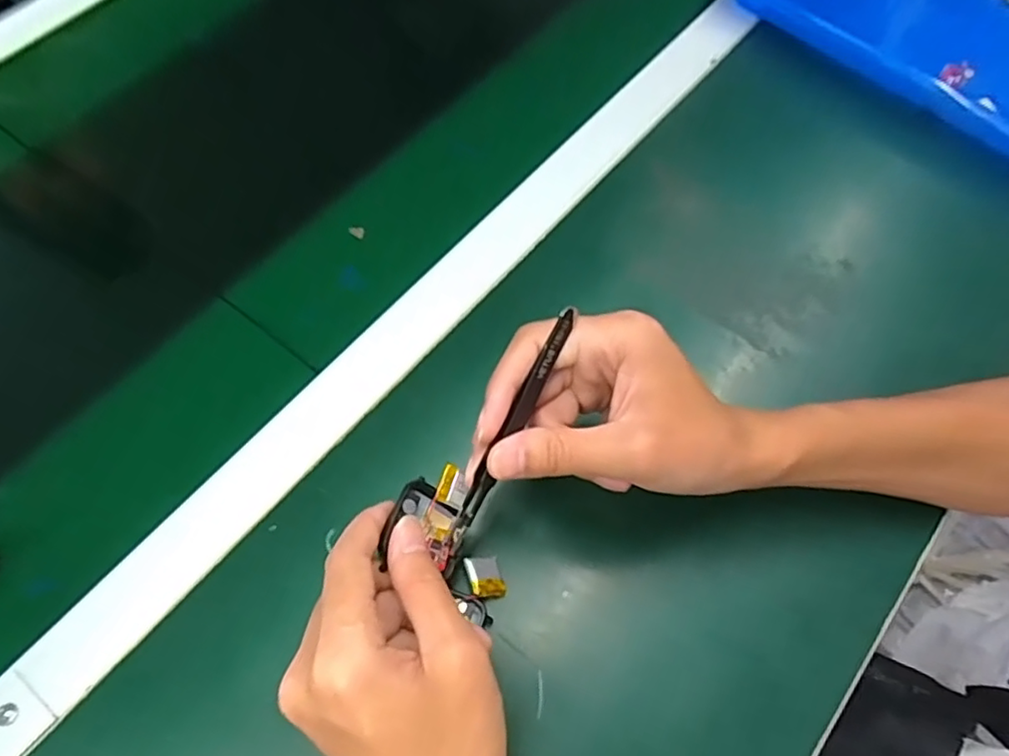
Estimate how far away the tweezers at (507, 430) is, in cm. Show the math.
Opposite edges: (576, 310), (449, 543)
Real size parallel to the image plane ≈ 11.9 cm
Size in the image = √((576 - 449)² + (543 - 310)²) = 265 px
Focal length ≈ 630 px
Distance = focal length · real size / size in the image = 630 · 11.9 / 265 = 28.3 cm
